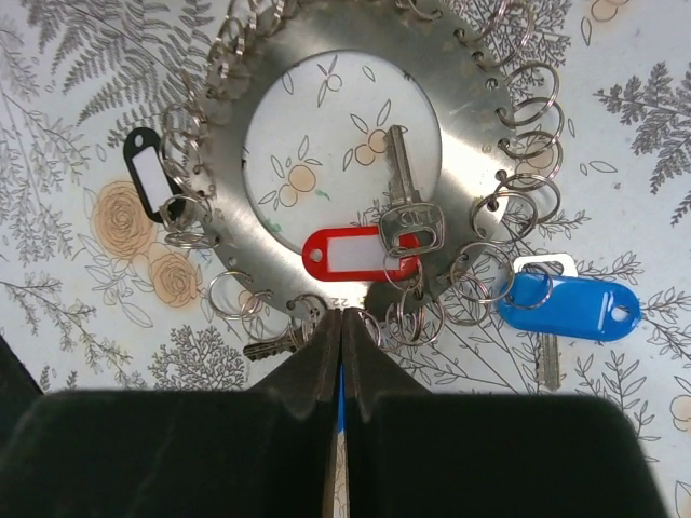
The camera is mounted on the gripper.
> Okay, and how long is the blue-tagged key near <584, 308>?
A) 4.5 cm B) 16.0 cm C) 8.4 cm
A
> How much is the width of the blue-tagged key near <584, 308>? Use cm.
2.1 cm
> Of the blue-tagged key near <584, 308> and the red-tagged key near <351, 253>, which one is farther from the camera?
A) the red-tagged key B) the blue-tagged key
A
